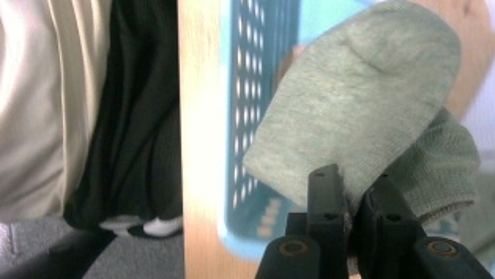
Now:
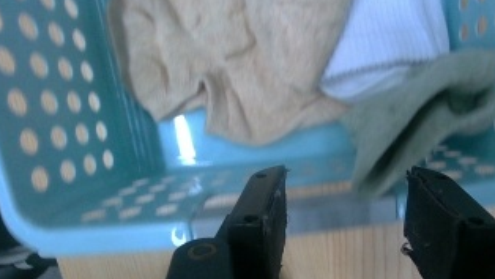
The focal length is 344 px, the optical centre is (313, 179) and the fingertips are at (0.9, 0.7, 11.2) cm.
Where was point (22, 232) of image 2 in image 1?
[227, 239]
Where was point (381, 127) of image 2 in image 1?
[486, 209]
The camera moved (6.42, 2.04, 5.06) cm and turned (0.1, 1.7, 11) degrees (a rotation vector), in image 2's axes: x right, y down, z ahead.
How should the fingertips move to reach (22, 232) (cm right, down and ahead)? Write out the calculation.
Same point in image 1: (227, 239)
Lens distortion: small
Without the rotation = (227, 239) rotated by (-0.1, -1.7, -11) degrees = (229, 256)
Shift in x = 229 - 22 = 207 px
Pixels from centre = 229 - 313 = -84 px
Depth = (focal length * move right - pixels from centre * move ahead) / shift = (344 * 6.42 - (-84) * 5.06) / 207 = (2208.48 - (-425.04)) / 207 = 2633.52 / 207 = 12.7 cm
Right of the camera = (x - centre x) * depth / focal length = (22 - 313) * 12.7 / 344 = -10.7 cm
Down from the camera = (y - centre y) * depth / focal length = (232 - 179) * 12.7 / 344 = 2.0 cm
Offset = (right, down, depth) - fingertips = (-10.7, 2.0, 12.7) - (0.9, 0.7, 11.2) = (-11.6, 1.3, 1.5) cm
Between the fingers? no
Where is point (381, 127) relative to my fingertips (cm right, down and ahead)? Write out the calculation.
Same point in image 1: (486, 209)
Lens distortion: small
Without the rotation = (486, 209) rotated by (-0.1, -1.7, -11) degrees = (476, 177)
Shift in x = 476 - 381 = 95 px
Pixels from centre = 476 - 313 = 163 px
Depth = (focal length * move right - pixels from centre * move ahead) / shift = (344 * 6.42 - 163 * 5.06) / 95 = (2208.48 - 824.78) / 95 = 1383.7 / 95 = 14.6 cm
Right of the camera = (x - centre x) * depth / focal length = (381 - 313) * 14.6 / 344 = 2.9 cm
Down from the camera = (y - centre y) * depth / focal length = (127 - 179) * 14.6 / 344 = -2.2 cm
Offset = (right, down, depth) - fingertips = (2.9, -2.2, 14.6) - (0.9, 0.7, 11.2) = (2.0, -2.9, 3.4) cm
Between the fingers? no
